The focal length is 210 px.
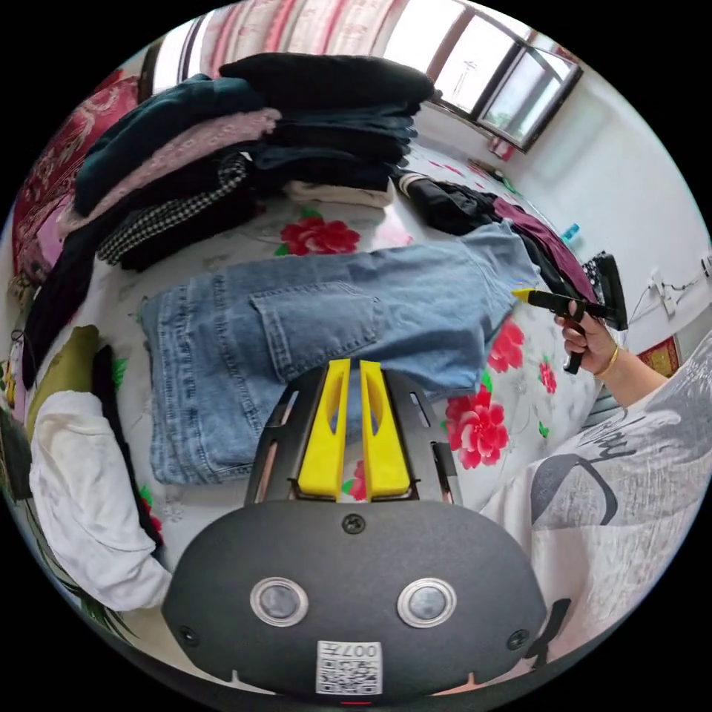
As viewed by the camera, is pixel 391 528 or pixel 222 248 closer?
pixel 391 528

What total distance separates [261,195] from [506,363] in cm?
83.2

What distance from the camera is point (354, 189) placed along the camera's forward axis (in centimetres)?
51.3

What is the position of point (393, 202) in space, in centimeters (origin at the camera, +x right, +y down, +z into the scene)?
(12.7, -57.6, 61.5)

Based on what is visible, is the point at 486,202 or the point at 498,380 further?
the point at 486,202

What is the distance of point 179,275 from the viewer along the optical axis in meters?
0.349

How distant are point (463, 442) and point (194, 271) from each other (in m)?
0.683

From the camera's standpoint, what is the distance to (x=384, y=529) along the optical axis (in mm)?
46

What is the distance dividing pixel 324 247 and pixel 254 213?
0.256 meters

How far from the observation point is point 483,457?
35.2cm

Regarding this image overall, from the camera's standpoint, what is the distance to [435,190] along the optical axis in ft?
1.782

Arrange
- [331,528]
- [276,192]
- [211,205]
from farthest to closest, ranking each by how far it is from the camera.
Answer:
[276,192], [211,205], [331,528]

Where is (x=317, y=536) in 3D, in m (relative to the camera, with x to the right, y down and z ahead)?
(-0.011, 0.046, 0.044)

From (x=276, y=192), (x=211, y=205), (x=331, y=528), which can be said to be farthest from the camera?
(x=276, y=192)

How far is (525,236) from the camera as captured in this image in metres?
0.762

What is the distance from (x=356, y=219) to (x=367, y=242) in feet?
0.354

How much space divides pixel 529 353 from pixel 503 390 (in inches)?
7.64

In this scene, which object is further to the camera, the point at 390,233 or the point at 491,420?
the point at 390,233

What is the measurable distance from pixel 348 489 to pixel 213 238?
64.1 centimetres

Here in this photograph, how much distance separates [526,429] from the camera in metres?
0.393

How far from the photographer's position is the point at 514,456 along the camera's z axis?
0.360 m

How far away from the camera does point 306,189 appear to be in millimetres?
485

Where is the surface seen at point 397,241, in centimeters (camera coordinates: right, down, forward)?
(11.1, -34.5, 52.9)
